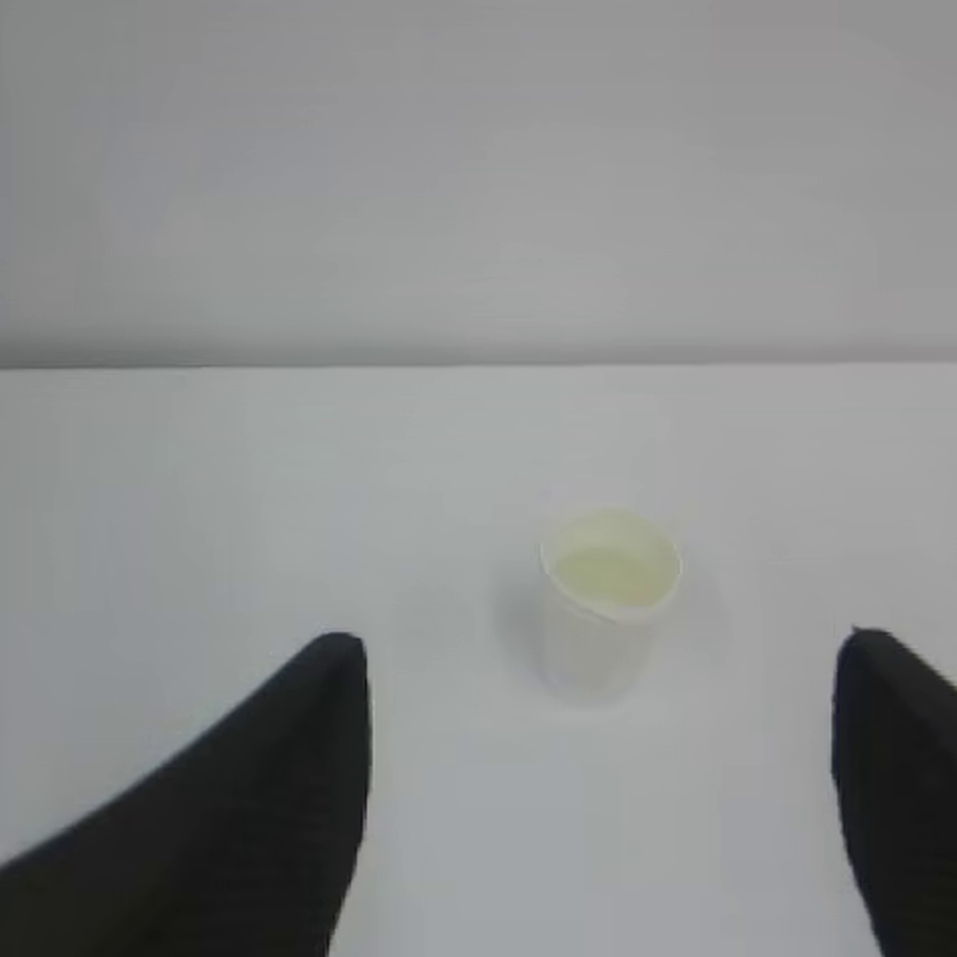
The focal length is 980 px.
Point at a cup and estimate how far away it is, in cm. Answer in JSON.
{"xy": [609, 563], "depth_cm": 50.1}
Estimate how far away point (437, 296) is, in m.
0.704
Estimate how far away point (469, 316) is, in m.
0.721
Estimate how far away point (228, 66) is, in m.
0.562
